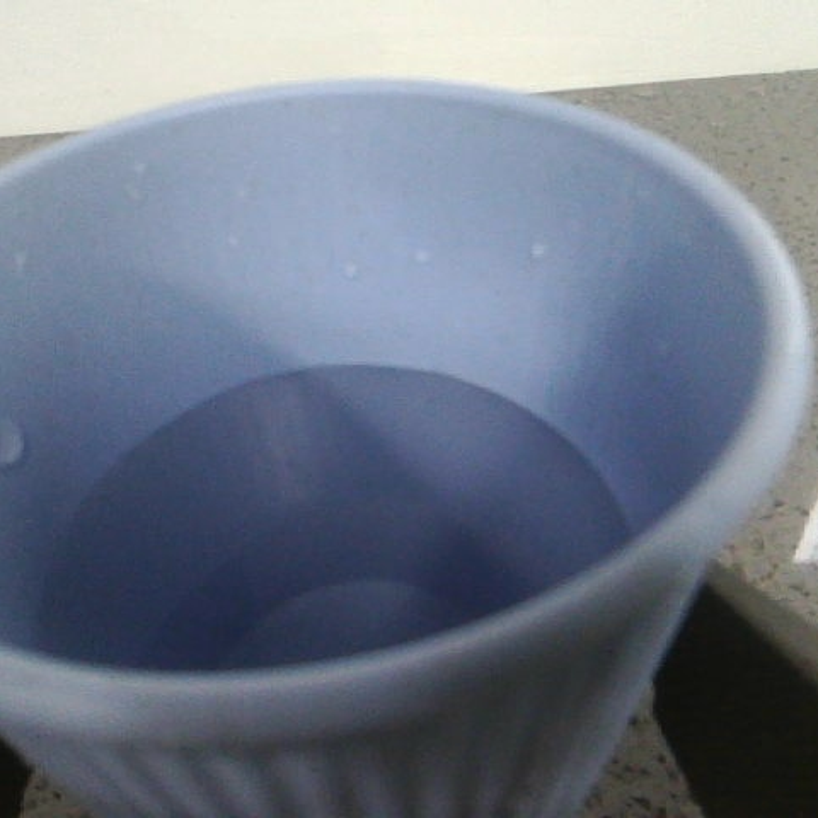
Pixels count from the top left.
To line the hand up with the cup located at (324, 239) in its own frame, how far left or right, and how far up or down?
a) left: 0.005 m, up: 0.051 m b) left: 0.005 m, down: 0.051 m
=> a) left: 0.005 m, up: 0.051 m
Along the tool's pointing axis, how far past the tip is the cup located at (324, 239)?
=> 0.014 m
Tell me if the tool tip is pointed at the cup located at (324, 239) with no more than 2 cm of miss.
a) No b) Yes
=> a) No
